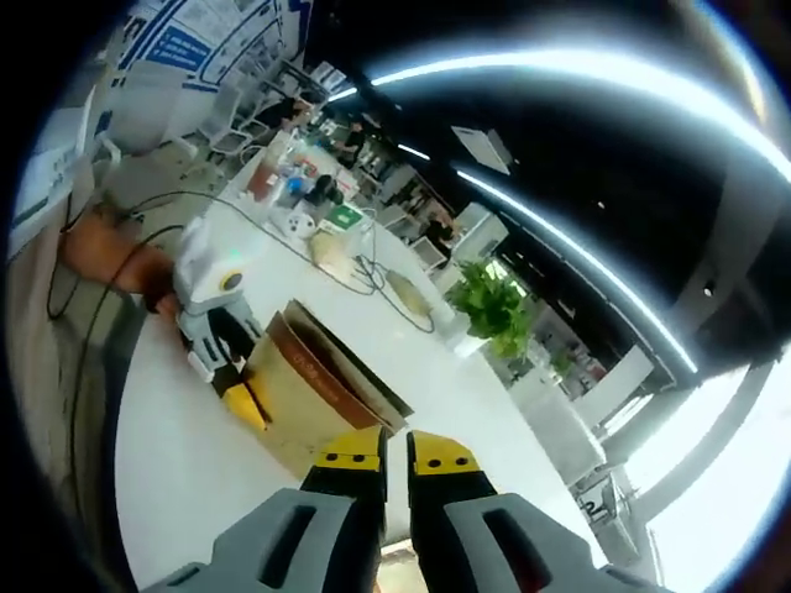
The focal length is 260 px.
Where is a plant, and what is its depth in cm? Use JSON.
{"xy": [492, 303], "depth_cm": 79.0}
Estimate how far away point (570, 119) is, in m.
1.724
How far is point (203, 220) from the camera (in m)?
0.180
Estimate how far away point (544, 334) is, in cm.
555.2
